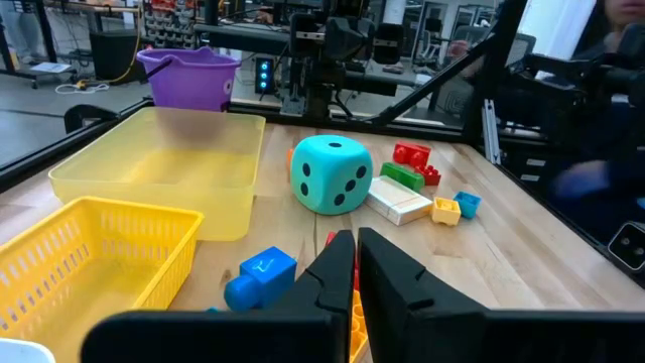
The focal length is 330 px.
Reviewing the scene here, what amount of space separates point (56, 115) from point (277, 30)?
3.027m

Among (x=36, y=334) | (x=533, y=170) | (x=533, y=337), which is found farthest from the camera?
(x=533, y=170)

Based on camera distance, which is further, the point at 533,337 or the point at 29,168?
the point at 29,168

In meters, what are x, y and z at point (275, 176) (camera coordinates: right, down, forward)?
(-0.074, -0.012, 0.491)

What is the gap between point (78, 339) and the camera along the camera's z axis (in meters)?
0.229

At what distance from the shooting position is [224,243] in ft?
1.125

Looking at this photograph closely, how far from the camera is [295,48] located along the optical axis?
1.708ft

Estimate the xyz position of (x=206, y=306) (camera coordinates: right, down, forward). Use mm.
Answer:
(-99, 100, 269)

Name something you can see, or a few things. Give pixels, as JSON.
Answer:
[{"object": "blue brick", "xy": [260, 277]}]

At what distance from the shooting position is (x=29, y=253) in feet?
0.777

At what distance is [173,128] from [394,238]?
386 millimetres

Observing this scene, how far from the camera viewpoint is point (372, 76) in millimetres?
1157

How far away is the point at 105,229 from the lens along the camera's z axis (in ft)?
0.951

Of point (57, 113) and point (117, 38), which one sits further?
point (117, 38)

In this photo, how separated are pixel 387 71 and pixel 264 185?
3.145 feet

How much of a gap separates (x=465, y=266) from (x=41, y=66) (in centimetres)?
569.7

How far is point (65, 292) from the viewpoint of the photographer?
0.853 feet

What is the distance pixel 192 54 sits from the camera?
632 millimetres
